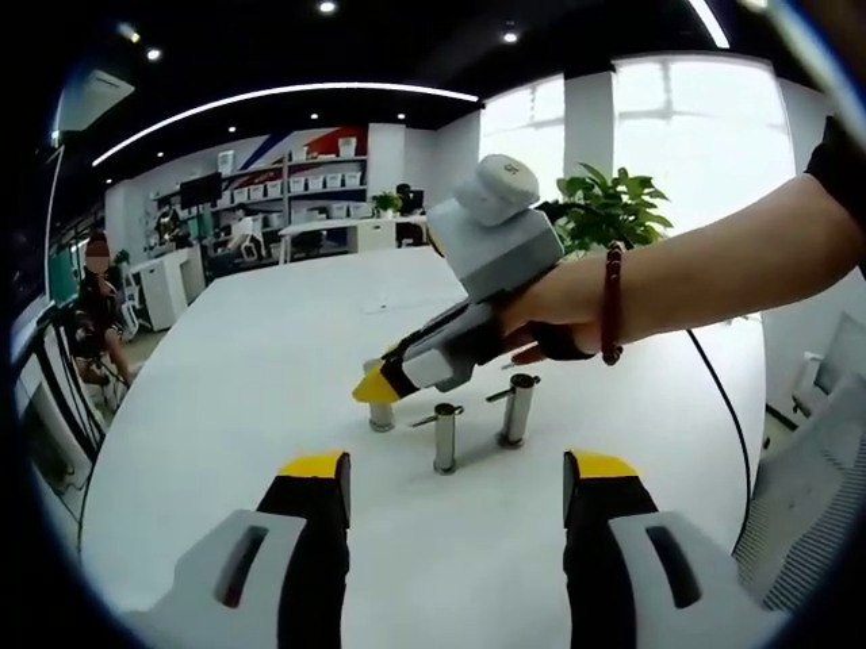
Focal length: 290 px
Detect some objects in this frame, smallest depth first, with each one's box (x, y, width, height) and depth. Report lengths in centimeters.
1. metal cylinder: [433, 403, 24, 72], 20.0 cm
2. metal cylinder: [497, 373, 40, 76], 21.0 cm
3. metal cylinder: [364, 358, 30, 75], 23.9 cm
4. green potted plant: [539, 164, 134, 90], 66.6 cm
5. white desk: [279, 215, 147, 49], 277.0 cm
6. green potted plant: [371, 192, 31, 26], 317.3 cm
7. white storage bin: [290, 176, 16, 17], 407.1 cm
8. white storage bin: [338, 137, 19, 20], 426.7 cm
9. white storage bin: [325, 173, 17, 16], 434.0 cm
10. white storage bin: [330, 203, 18, 16], 450.7 cm
11. white storage bin: [344, 172, 19, 16], 453.5 cm

